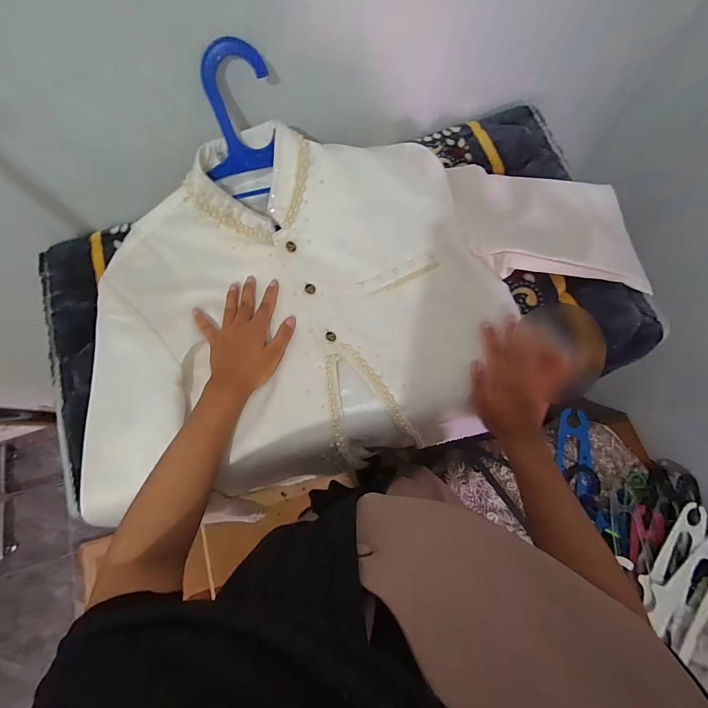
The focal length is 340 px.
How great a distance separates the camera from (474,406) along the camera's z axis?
1.401 ft

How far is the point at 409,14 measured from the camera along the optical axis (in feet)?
1.377

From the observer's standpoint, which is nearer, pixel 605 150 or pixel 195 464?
pixel 195 464

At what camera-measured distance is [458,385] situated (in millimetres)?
438

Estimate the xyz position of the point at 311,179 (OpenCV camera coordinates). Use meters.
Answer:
(-0.054, -0.222, 0.436)

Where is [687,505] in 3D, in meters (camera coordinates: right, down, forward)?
(0.674, 0.307, 0.691)

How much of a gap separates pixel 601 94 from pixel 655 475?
2.592 feet

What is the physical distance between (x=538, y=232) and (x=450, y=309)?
14.4cm

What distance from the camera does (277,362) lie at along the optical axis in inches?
17.25

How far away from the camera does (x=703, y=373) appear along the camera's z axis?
0.603 metres

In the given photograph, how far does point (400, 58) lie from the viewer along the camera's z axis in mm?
448

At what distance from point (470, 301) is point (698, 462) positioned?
66.1 cm

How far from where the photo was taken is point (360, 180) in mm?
449

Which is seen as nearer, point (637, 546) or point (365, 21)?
point (365, 21)

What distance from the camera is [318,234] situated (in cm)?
45.6

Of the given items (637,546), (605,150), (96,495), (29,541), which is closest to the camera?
(96,495)

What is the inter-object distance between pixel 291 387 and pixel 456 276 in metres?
0.254

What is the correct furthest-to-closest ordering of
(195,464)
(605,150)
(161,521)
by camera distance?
(605,150)
(195,464)
(161,521)

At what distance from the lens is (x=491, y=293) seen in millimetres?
425

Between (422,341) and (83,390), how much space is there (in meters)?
0.442

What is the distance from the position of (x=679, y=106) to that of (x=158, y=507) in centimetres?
84.4

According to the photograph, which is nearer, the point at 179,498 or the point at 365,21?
the point at 179,498

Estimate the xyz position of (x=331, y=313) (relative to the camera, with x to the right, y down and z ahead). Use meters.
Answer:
(-0.030, -0.053, 0.455)
